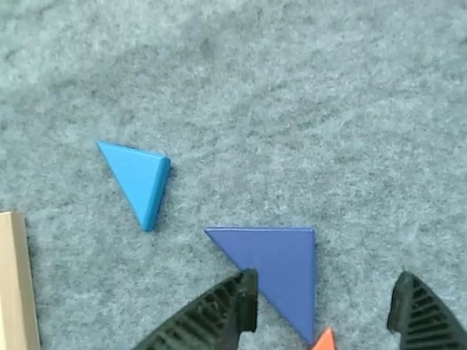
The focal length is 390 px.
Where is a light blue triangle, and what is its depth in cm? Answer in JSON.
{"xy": [140, 177], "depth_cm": 17.2}
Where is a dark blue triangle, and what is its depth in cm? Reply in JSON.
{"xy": [277, 263], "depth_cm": 16.0}
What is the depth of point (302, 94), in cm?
17.9
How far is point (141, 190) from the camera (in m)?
0.17
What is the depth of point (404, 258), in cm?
16.4
